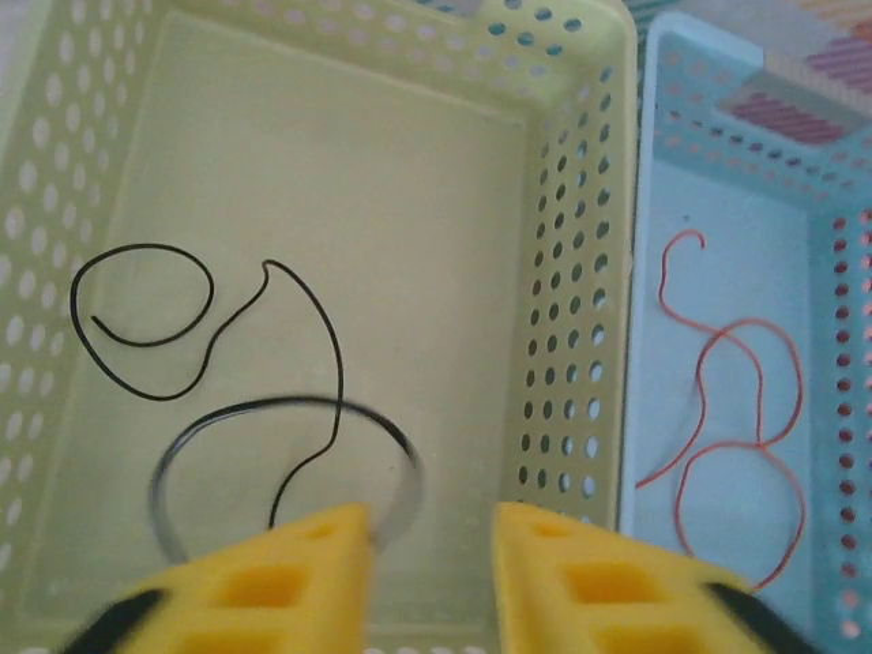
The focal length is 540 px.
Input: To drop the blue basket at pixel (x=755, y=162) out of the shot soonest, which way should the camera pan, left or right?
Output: Left.
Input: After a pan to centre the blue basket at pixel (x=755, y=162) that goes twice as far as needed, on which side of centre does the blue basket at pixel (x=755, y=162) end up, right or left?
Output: Left.
